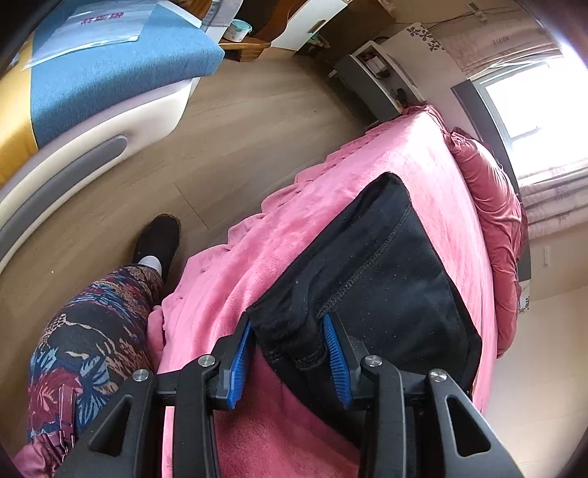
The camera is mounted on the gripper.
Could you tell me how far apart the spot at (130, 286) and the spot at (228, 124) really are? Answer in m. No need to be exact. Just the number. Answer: 0.66
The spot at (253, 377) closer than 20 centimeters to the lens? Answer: yes
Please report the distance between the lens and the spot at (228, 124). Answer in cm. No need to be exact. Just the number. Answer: 68
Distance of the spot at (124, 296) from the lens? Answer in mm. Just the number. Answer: 203
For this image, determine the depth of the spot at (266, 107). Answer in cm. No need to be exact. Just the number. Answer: 81
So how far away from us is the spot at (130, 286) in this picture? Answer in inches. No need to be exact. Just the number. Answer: 10
